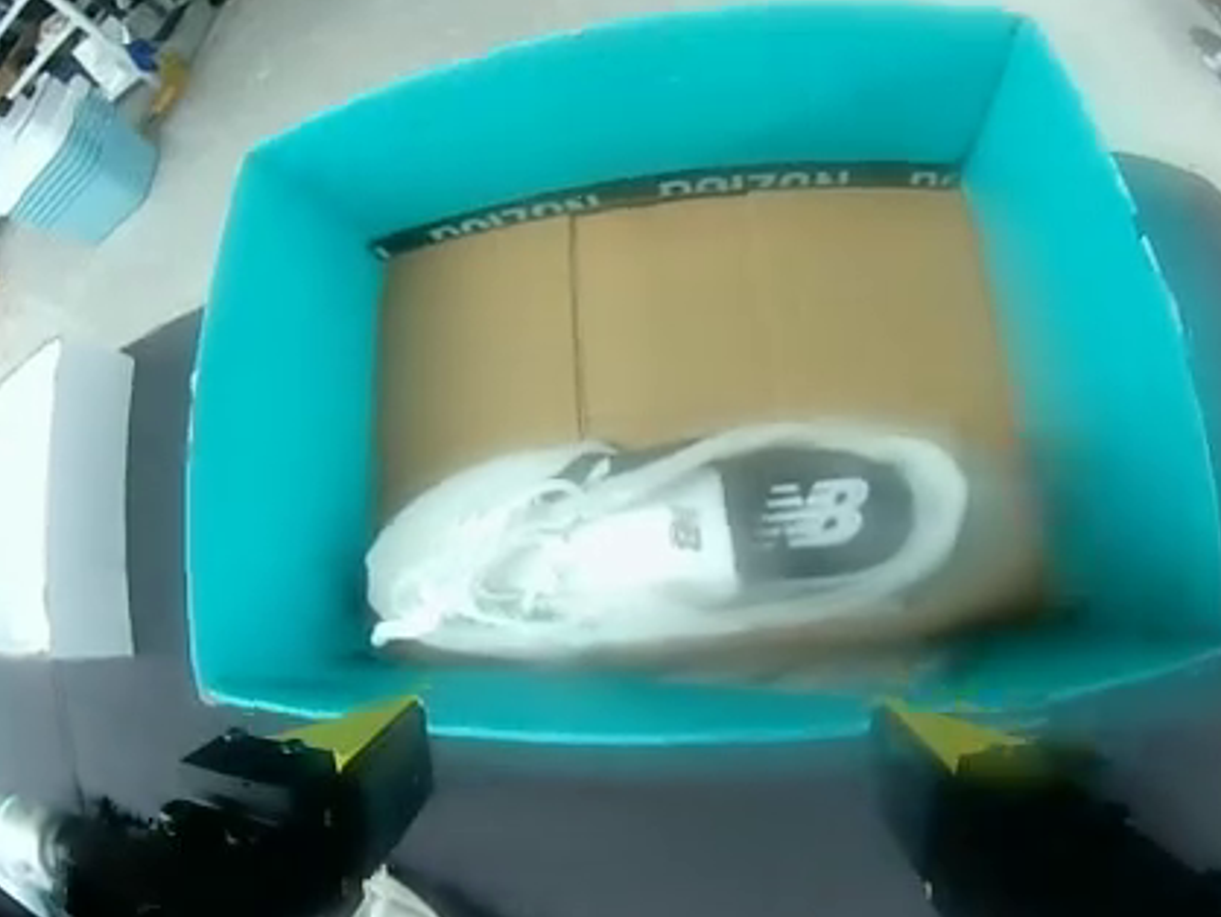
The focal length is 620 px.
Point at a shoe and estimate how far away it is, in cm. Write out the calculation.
Location: (547, 553)
Edge pixels: (655, 451), (681, 642)
Size in pixels = √((681 - 655)² + (642 - 451)²) = 193 px
True size ≈ 7.5 cm
Depth = focal length · true size / size in pixels = 620 · 7.5 / 193 = 24.1 cm
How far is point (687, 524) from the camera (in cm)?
23.5
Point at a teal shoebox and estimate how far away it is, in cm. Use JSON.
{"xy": [956, 91], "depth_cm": 24.0}
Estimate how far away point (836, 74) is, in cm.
23.9
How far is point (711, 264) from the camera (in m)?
0.344
